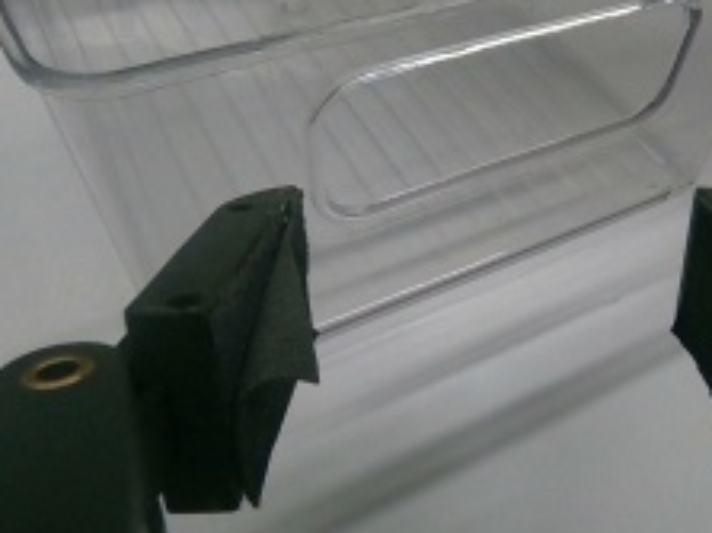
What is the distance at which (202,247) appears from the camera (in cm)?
9.1

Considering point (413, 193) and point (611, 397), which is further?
point (413, 193)

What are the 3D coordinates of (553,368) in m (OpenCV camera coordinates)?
(0.047, 0.024, 0.158)

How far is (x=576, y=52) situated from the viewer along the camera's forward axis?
0.773 ft

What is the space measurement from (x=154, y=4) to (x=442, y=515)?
0.657ft

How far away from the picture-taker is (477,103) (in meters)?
0.22

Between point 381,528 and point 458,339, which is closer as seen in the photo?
point 381,528

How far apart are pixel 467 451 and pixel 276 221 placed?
0.07 m

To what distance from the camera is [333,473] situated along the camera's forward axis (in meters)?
0.14

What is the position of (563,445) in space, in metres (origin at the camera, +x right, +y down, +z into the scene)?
(0.045, 0.039, 0.146)

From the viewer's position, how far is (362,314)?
0.17 metres

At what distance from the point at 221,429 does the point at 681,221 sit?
0.15 metres

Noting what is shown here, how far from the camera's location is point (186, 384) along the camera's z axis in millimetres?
80

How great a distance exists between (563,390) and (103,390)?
10.9 centimetres

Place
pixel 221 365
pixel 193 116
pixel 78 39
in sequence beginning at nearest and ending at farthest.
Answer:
1. pixel 221 365
2. pixel 193 116
3. pixel 78 39

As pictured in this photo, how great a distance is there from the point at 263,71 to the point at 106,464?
0.195 ft

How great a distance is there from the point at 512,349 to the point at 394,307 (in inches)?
1.19

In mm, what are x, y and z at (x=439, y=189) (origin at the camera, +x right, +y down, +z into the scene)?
(23, -21, 191)

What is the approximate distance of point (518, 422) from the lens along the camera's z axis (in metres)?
0.15

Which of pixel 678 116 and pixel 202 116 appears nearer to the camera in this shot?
pixel 202 116

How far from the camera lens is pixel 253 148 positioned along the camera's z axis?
115 millimetres

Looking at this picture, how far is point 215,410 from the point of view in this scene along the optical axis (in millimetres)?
80

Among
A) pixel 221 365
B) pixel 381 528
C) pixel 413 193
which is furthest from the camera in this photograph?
pixel 413 193
